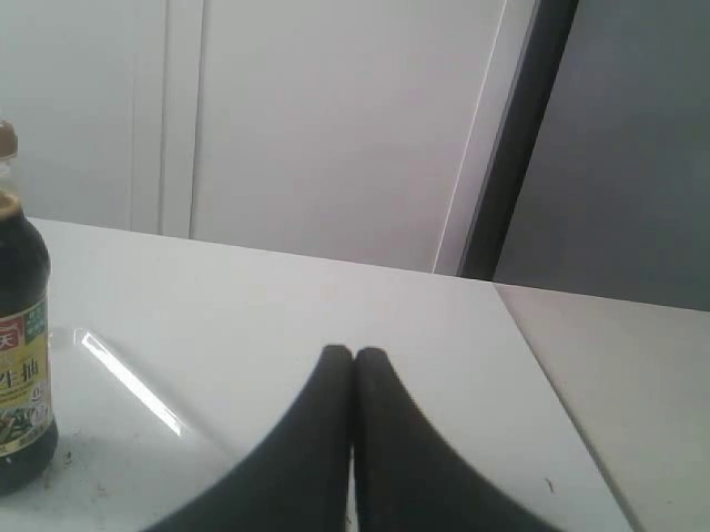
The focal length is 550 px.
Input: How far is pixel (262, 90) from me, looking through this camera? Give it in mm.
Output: ~1082mm.
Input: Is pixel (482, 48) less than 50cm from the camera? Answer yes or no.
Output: No.
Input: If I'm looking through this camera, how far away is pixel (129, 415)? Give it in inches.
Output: ~16.9in.
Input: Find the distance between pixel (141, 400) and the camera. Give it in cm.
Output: ~44.3cm.
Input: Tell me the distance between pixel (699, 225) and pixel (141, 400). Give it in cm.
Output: ~100.7cm.
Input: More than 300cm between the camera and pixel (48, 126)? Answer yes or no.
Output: No.
